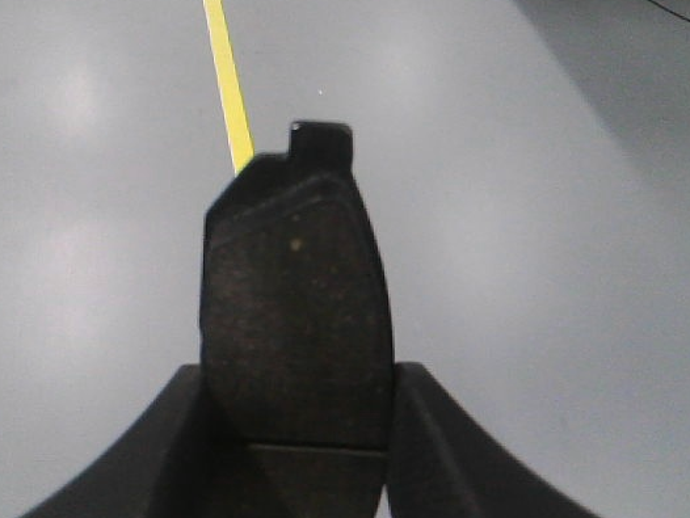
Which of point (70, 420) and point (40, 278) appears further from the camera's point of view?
point (40, 278)

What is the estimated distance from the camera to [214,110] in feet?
5.598

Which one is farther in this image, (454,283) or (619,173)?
(619,173)

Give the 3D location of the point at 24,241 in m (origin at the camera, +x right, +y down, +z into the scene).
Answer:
(-0.692, -0.036, 1.362)

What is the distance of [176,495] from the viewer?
8.8 cm

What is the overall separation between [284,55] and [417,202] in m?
0.688

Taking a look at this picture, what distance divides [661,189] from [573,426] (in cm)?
76.3

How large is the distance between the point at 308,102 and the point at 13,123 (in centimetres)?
77.0

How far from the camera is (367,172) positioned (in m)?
1.601

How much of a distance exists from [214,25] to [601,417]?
1535 mm

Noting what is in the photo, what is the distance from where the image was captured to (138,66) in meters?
1.811

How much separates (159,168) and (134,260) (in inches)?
11.57

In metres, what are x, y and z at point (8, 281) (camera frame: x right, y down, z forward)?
(-0.689, 0.046, 1.293)

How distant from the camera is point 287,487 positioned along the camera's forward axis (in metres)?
0.119

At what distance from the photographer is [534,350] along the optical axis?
1.320 m

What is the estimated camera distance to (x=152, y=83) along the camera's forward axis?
1.764 metres

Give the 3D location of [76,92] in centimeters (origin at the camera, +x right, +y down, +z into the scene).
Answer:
(-72.7, -45.2, 171.3)

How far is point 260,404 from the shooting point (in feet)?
0.374

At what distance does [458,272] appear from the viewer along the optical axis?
1.435 metres

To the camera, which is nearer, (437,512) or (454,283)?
(437,512)

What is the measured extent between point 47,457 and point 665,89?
1.896m

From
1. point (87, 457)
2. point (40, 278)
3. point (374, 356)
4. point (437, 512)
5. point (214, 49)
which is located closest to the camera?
point (437, 512)

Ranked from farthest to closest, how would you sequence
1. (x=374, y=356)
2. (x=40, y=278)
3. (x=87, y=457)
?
(x=40, y=278) → (x=87, y=457) → (x=374, y=356)
